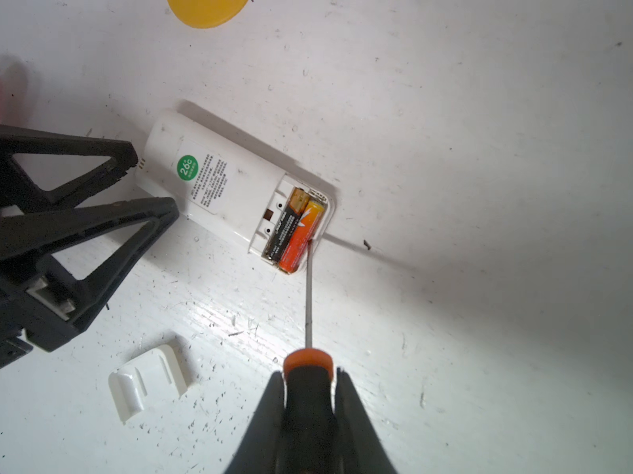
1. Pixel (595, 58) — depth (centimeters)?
13.8
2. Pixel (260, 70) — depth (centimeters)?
17.5
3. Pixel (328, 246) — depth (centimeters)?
16.6
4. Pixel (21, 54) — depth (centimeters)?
22.0
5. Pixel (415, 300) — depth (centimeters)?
15.6
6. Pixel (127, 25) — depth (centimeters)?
19.8
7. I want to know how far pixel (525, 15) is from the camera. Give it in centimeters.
14.4
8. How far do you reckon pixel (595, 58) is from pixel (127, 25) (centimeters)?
30.1
